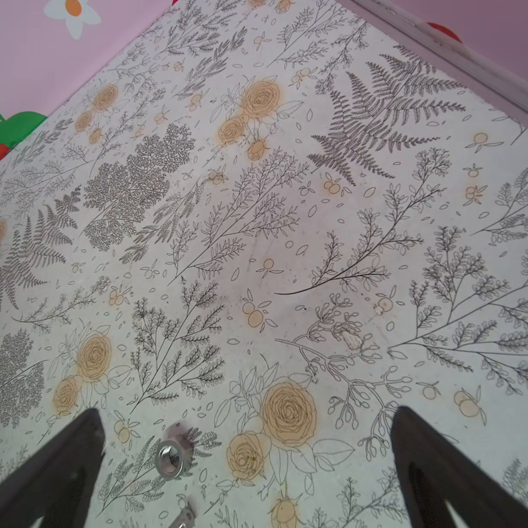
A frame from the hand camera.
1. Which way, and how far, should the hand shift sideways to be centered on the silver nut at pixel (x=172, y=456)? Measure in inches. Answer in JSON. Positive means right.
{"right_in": -2.3}
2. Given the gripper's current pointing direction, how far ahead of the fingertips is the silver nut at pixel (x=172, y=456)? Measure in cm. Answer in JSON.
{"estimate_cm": 7.4}
